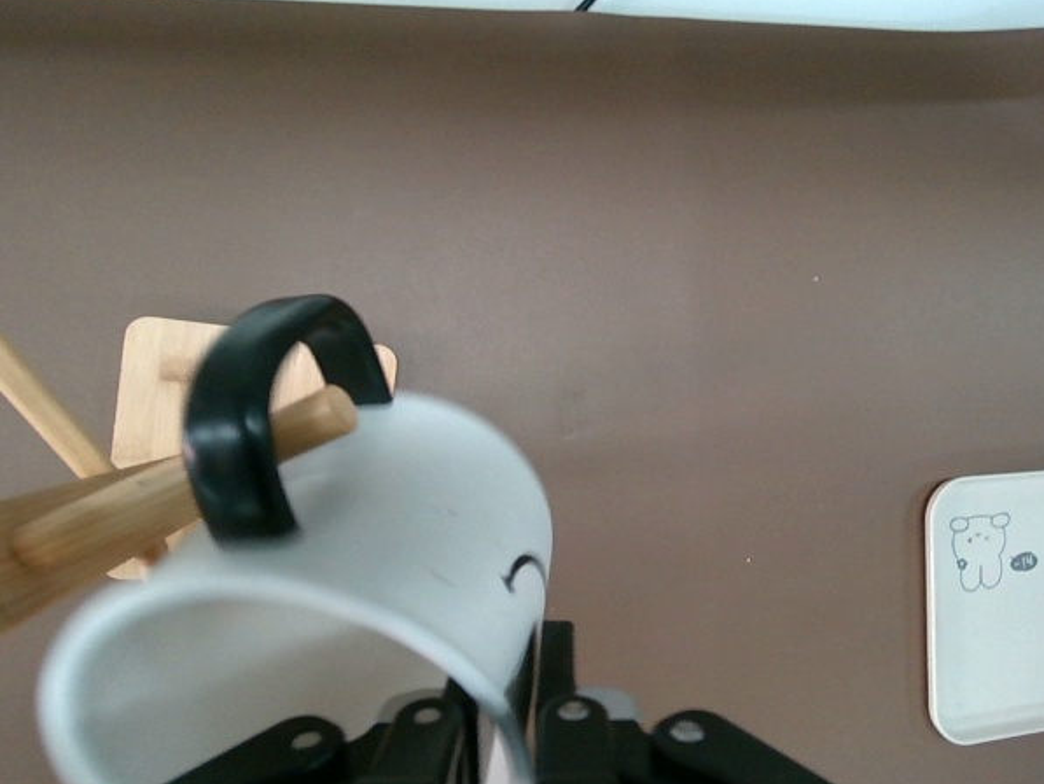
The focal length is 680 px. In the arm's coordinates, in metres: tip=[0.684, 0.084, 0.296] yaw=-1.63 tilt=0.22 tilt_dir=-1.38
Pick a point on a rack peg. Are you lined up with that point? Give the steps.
Rack peg: pixel (167, 485)
Where the gripper would land: (454, 484)
Error right in the image ≈ -0.073 m
Error up in the image ≈ 0.049 m
Image right, in the arm's axes = (cos(yaw), sin(yaw)) = (cos(-1.63), sin(-1.63)) = (-0.059, -0.998)
Image up, in the arm's axes = (-sin(yaw), cos(yaw)) = (0.998, -0.059)
Move = error right · image right + error up · image up = -0.073 · (-0.059, -0.998) + 0.049 · (0.998, -0.059) = (0.053, 0.070) m
Goal = tip + move = (0.684, 0.084) + (0.053, 0.070) = (0.737, 0.154) m
Length of the move = √(0.053² + 0.070²) = 0.088 m
Lined up (within 0.02 m)? 0.088 ≥ 0.02, so no
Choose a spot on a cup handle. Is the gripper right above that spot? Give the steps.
Cup handle: pixel (263, 406)
Where the gripper would land: (454, 484)
Error right in the image ≈ -0.047 m
Error up in the image ≈ 0.064 m
Image right, in the arm's axes = (cos(yaw), sin(yaw)) = (cos(-1.63), sin(-1.63)) = (-0.059, -0.998)
Image up, in the arm's axes = (-sin(yaw), cos(yaw)) = (0.998, -0.059)
Move = error right · image right + error up · image up = -0.047 · (-0.059, -0.998) + 0.064 · (0.998, -0.059) = (0.067, 0.043) m
Goal = tip + move = (0.684, 0.084) + (0.067, 0.043) = (0.751, 0.127) m
Length of the move = √(0.067² + 0.043²) = 0.080 m
Lined up (within 0.02 m)? 0.080 ≥ 0.02, so no
